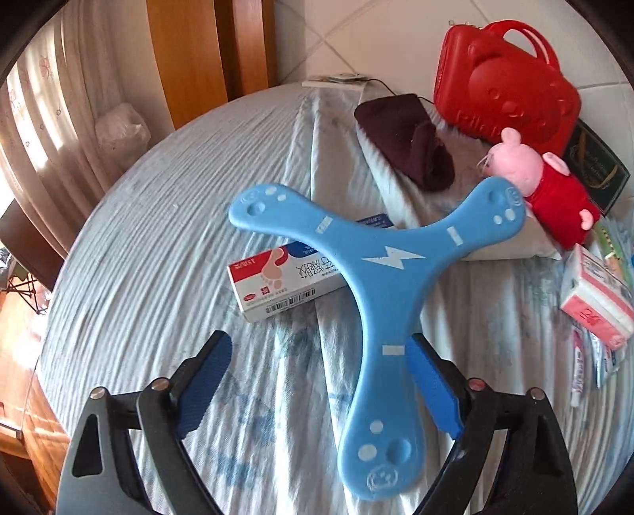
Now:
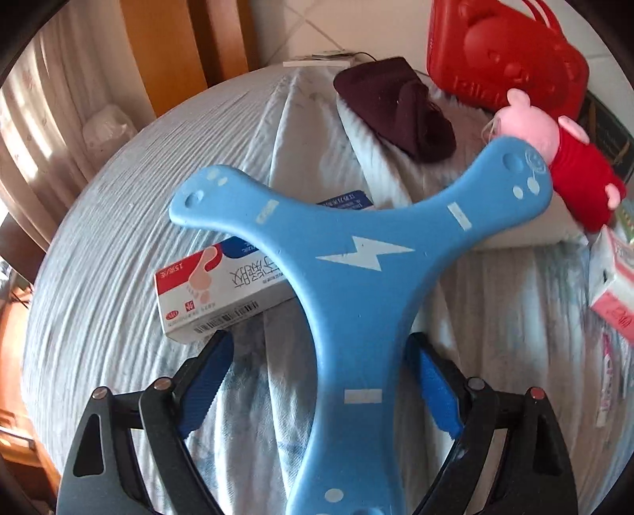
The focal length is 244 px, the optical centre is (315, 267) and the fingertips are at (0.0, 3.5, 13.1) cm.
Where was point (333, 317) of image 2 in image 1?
[373, 298]
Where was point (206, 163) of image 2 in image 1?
[248, 176]
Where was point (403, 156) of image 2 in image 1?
[413, 186]
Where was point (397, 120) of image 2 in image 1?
[410, 156]
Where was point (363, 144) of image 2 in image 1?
[382, 174]
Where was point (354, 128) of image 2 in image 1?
[374, 158]
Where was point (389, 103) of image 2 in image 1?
[404, 141]
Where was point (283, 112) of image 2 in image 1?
[314, 138]
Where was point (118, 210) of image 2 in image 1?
[161, 209]
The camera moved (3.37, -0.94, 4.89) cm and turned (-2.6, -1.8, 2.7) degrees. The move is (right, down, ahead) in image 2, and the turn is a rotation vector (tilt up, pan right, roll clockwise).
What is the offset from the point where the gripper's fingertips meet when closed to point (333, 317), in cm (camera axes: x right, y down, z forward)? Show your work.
Same point in image 1: (373, 298)
Lens distortion: small
Corrected for the turn = (373, 298) rotated by (2.6, 1.8, -2.7) degrees = (382, 284)
Parallax in x = 382 - 333 = 49 px
Pixels from centre = 382 - 315 = 67 px
Depth = (focal length * move right - pixels from centre * move ahead) / parallax = (244 * 3.37 - 67 * 4.89) / 49 = (822.28 - 327.63) / 49 = 494.65 / 49 = 10.1 cm
Right of the camera = (x - centre x) * depth / focal length = (333 - 315) * 10.1 / 244 = 0.7 cm
Down from the camera = (y - centre y) * depth / focal length = (317 - 267) * 10.1 / 244 = 2.1 cm
Offset = (right, down, depth) - fingertips = (0.7, 2.1, 10.1) - (0.0, 3.5, 13.1) = (0.7, -1.4, -3.0) cm
Between the fingers? no
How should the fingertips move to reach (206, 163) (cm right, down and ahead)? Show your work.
Same point in image 1: (248, 176)
Lens distortion: too large to triangulate
Depth ~ 21.0 cm
Right of the camera ~ -10.9 cm
Down from the camera ~ -10.4 cm
Offset = (right, down, depth) - fingertips = (-10.9, -10.4, 21.0) - (0.0, 3.5, 13.1) = (-10.9, -13.9, 7.9) cm
Between the fingers? no
